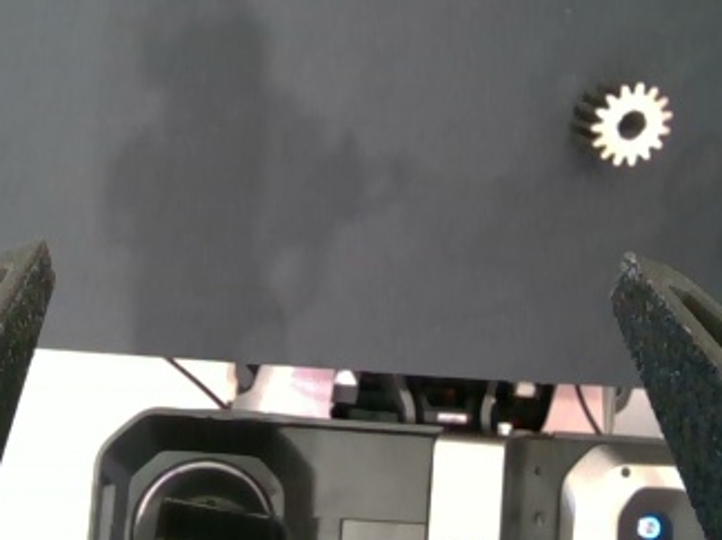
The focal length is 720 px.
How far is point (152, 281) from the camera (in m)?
0.412
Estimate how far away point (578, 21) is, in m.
0.371
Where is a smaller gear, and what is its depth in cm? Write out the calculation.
Pixel: (620, 116)
Edges: (619, 88), (629, 165)
Span in the image = √((629 − 619)² + (165 − 88)²) = 78 px
Real span ≈ 4.0 cm
Distance = focal length × real span / span in the image = 720 × 4.0 / 78 = 36.9 cm
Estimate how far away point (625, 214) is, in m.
0.411
